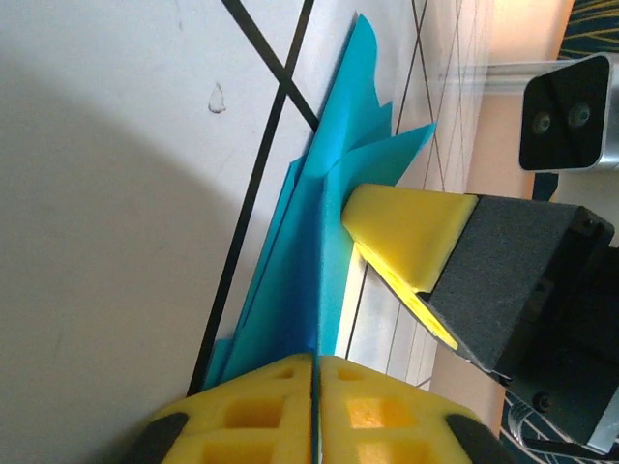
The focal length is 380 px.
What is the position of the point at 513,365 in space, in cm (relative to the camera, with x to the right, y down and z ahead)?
(6.7, 4.3, 12.4)

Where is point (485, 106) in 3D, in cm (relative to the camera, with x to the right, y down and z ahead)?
(35.3, -25.4, 75.6)

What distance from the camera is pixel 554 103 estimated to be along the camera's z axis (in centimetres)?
16.0

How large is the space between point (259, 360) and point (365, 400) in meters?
0.032

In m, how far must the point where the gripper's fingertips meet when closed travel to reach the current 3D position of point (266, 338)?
0.014

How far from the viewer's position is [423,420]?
0.206 ft

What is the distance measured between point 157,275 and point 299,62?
0.201 ft

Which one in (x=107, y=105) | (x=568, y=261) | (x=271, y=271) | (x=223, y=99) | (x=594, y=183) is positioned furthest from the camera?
(x=594, y=183)

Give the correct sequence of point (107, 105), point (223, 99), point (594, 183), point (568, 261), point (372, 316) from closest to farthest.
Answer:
point (107, 105)
point (223, 99)
point (568, 261)
point (594, 183)
point (372, 316)

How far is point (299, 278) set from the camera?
10.7cm

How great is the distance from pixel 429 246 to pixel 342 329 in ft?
0.191

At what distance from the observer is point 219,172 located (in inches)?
2.82

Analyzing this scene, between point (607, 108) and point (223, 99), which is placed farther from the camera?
point (607, 108)

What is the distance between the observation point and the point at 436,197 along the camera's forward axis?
11.6cm

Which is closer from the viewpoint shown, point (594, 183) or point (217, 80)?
point (217, 80)

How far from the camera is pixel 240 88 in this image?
0.242 feet

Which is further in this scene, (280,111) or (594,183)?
(594,183)

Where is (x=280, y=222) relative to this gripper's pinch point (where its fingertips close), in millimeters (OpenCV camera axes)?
(-8, -37, 2)

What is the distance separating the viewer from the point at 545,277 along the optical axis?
0.387 feet

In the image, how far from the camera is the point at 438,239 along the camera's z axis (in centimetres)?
11.3

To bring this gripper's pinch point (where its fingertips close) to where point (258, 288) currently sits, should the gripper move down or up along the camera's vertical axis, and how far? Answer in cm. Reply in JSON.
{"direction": "up", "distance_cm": 2.1}

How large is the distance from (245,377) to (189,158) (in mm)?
44

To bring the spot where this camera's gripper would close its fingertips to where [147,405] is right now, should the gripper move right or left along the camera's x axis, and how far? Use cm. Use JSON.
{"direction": "left", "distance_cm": 2.8}

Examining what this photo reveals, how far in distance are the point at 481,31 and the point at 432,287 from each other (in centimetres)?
50.5

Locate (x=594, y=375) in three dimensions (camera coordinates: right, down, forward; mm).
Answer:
(84, 41, 111)

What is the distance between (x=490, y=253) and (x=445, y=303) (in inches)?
0.78

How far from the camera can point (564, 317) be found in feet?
0.419
